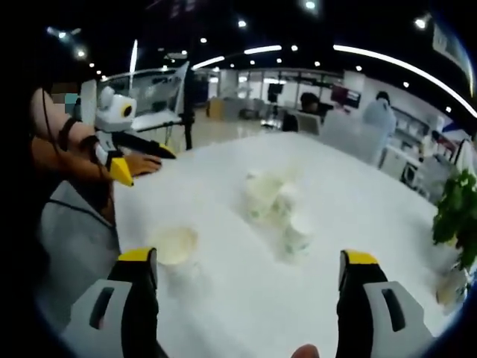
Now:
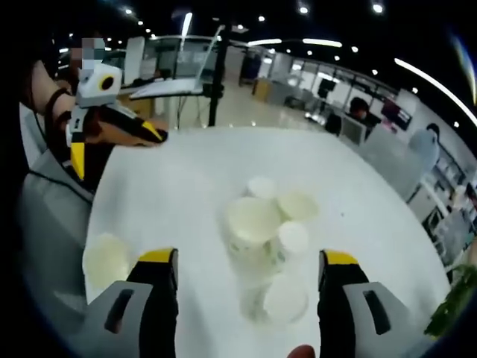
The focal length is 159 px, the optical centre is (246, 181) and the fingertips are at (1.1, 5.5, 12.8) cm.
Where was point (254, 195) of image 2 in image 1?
[255, 177]
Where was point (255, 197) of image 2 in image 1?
[256, 178]
